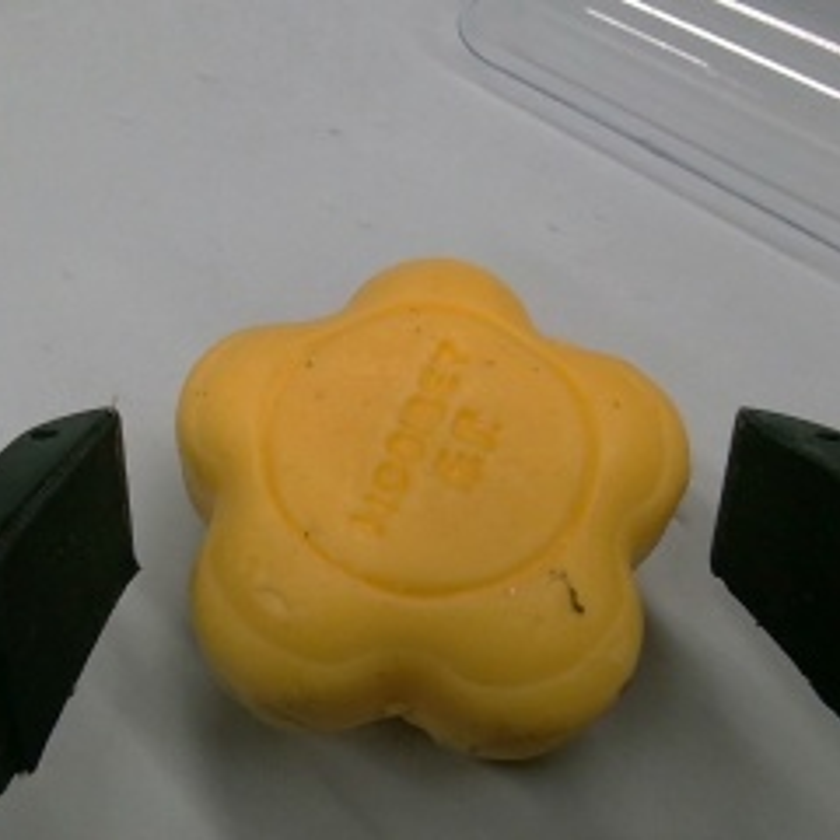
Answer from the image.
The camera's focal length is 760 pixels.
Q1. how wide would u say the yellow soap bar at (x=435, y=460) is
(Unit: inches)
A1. 2.2 in

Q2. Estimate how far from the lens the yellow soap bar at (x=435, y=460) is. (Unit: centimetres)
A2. 8.5 cm

